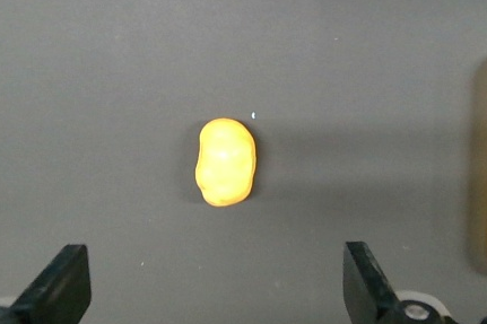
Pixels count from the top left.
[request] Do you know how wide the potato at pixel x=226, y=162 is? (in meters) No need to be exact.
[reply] I'd put it at 0.06 meters.
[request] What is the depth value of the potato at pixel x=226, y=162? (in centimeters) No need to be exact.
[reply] 45 centimeters.
